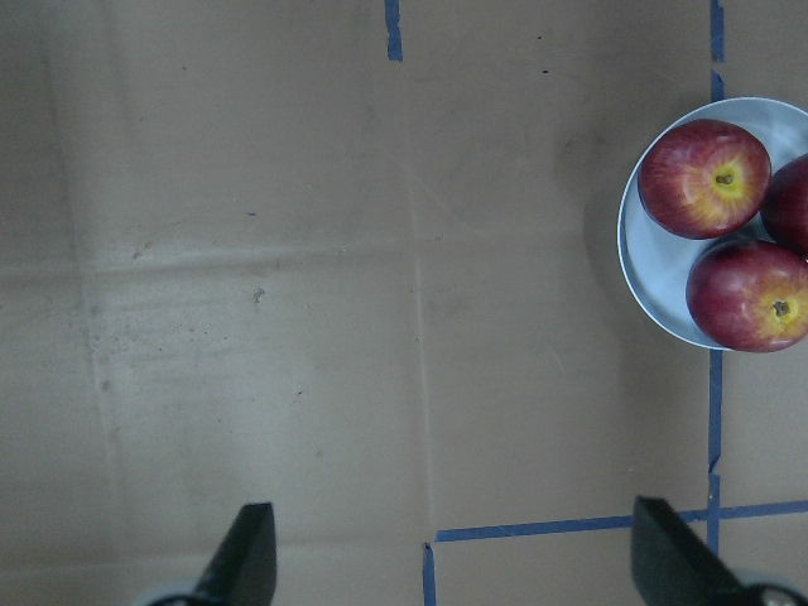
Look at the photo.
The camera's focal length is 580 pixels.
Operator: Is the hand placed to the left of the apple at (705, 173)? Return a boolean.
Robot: true
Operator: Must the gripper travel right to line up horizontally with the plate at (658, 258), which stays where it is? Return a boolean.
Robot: true
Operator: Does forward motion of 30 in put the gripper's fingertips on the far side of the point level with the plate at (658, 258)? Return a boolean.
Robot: true
